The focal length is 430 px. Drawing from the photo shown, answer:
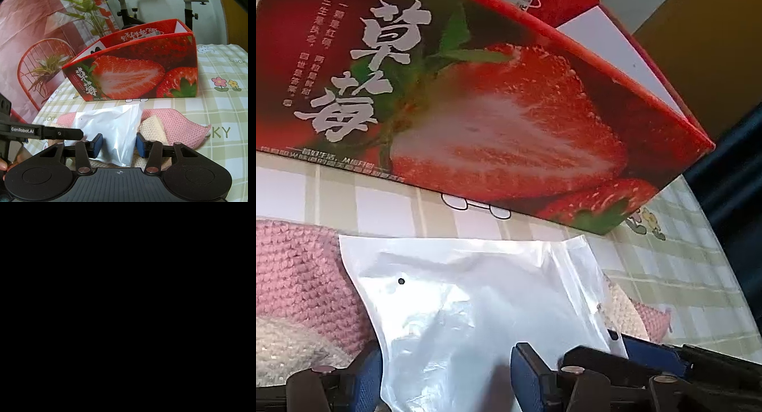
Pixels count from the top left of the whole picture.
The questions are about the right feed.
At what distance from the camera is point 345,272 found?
0.529ft

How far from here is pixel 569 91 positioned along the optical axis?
0.744ft

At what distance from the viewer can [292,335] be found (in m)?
0.12

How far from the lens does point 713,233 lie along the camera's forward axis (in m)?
0.59

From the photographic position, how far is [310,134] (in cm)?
20.6

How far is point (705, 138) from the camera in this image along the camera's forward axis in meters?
0.29

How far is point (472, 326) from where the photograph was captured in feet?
0.54

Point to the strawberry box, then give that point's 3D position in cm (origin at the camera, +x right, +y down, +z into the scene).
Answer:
(456, 105), at (-2.6, -5.3, 21.7)

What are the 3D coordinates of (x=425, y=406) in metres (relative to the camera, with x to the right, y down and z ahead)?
(-0.029, 0.072, 0.139)

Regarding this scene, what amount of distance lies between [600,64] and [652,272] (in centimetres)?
23.9

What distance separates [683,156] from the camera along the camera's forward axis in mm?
299

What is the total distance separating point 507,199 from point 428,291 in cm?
14.1

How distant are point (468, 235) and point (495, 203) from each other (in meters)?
0.04

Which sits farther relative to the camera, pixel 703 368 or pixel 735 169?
pixel 735 169

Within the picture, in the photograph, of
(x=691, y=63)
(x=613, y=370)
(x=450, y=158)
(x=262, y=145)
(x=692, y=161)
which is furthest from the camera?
(x=691, y=63)

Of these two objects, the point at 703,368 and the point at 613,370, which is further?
the point at 703,368

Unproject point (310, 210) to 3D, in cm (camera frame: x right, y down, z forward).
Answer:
(-10.3, 0.1, 20.6)

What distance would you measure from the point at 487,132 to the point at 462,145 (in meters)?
0.02
